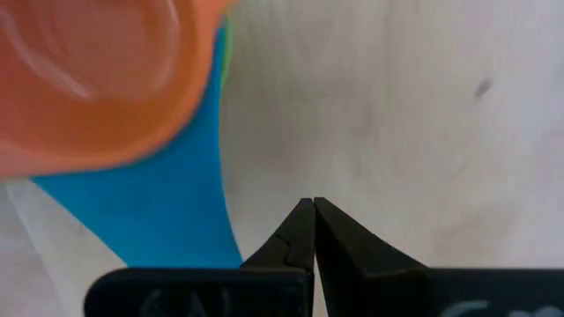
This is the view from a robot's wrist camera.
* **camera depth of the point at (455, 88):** 4.9 inches
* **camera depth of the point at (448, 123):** 5.1 inches
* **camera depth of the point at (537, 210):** 6.3 inches
